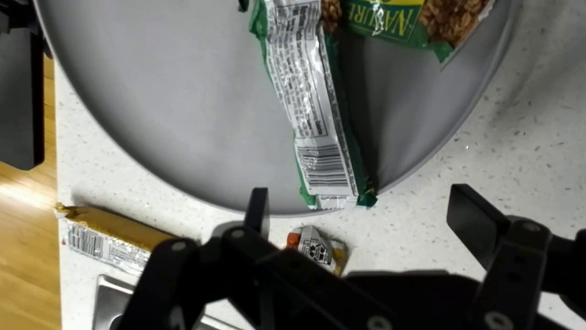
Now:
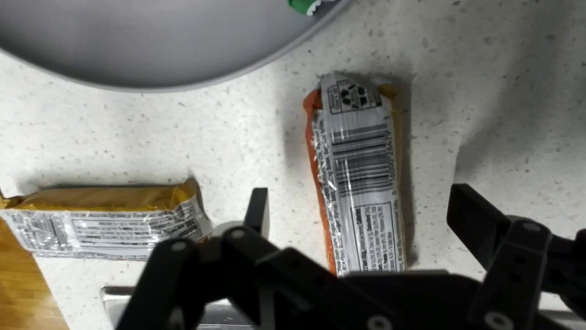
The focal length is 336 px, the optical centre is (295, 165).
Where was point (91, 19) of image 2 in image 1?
[176, 141]
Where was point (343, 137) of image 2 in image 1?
hidden
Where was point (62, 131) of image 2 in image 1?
[123, 181]
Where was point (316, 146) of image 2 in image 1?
hidden
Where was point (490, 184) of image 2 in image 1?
hidden
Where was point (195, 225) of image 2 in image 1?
hidden
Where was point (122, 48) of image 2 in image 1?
[189, 165]
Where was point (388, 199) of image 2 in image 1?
hidden
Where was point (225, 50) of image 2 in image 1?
[252, 193]
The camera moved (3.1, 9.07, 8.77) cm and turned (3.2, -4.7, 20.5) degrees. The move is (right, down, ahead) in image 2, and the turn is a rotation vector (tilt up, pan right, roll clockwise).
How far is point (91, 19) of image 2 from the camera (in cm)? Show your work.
In image 1: (176, 141)
Lens distortion: small
Corrected for the turn = (176, 141) rotated by (-3.2, 4.7, -20.5) degrees = (208, 197)
Disparity in y = 197 − 19 = 178 px
Pixels from centre = 197 − 165 = 32 px
Depth = (focal length × move down − pixels from centre × move ahead) ÷ disparity = (336 × 9.07 − 32 × 8.77) ÷ 178 = (3047.52 − 280.64) ÷ 178 = 2766.88 ÷ 178 = 15.5 cm
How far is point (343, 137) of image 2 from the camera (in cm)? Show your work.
In image 1: hidden, so can't triangulate
Depth ≈ 14.5 cm
